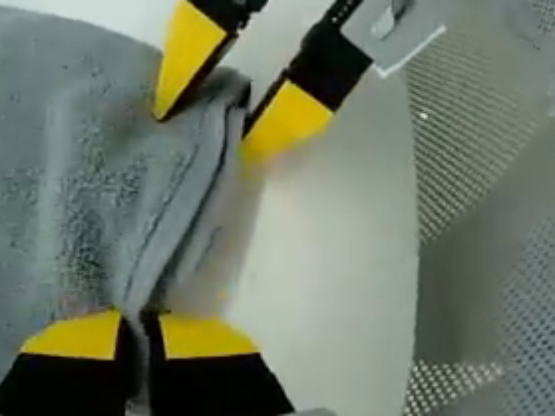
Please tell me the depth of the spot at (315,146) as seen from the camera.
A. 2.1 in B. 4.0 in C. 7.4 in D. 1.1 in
C
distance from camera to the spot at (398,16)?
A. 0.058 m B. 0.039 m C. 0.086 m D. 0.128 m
D
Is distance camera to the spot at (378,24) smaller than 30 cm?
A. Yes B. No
A
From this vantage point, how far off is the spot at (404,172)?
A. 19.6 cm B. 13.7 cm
A
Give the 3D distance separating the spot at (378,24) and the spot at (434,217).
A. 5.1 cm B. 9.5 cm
B
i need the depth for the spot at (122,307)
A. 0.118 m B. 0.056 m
A
